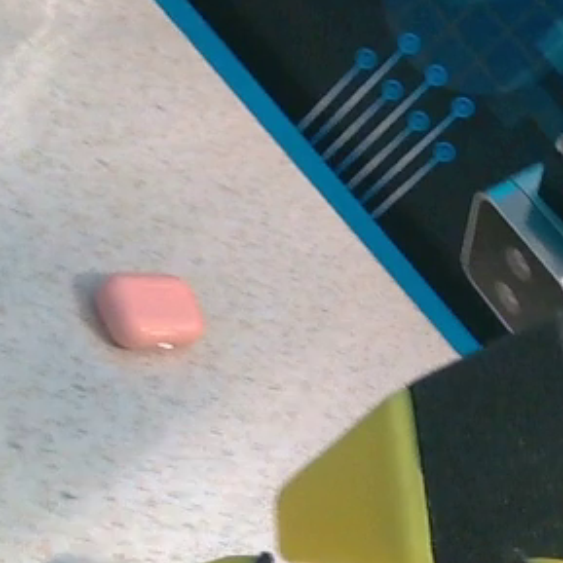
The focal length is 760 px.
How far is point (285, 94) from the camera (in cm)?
72.6
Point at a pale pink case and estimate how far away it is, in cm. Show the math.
Pixel: (150, 310)
Endpoints: (98, 310), (199, 310)
Size in pixels = 199 - 98 = 101 px
Real size ≈ 5.6 cm
Depth = focal length · real size / size in pixels = 760 · 5.6 / 101 = 42.1 cm
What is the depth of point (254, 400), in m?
0.454
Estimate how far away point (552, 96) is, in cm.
64.2
